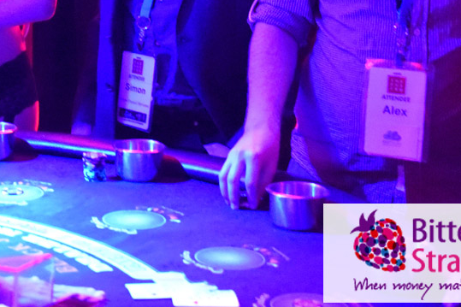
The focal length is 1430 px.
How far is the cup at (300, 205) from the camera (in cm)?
236.5
